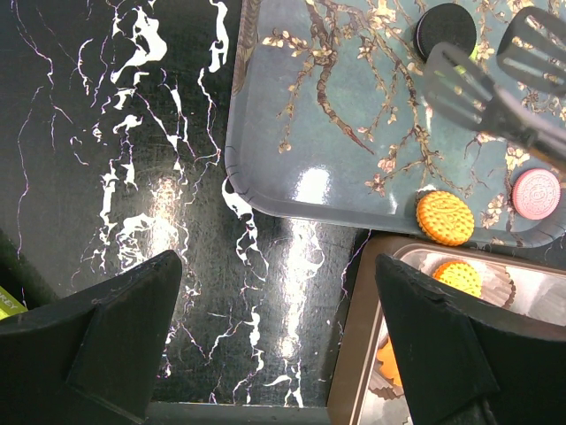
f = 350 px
For this image, determine the depth of the spot at pixel (370, 397). In centimeters, please.
28.2
Along the viewing direction, how far away is the spot at pixel (225, 264)? In centimeters, please.
28.2
Quick one: depth of the spot at pixel (523, 57)? In centimeters, please.
28.9
Can you estimate how far the spot at pixel (526, 98) is from the spot at pixel (225, 264)? In centimeters, please.
29.4
how far the spot at pixel (141, 224) from the spot at pixel (370, 278)
In centimeters, please.
18.5
What is the true 3D distance from the spot at pixel (424, 213) to the spot at pixel (370, 397)? In centimeters, please.
15.7
What's the camera's distance to the spot at pixel (141, 224)? In centimeters, please.
27.0
Depth estimate for the spot at pixel (424, 213), please. In centimeters, please.
27.0
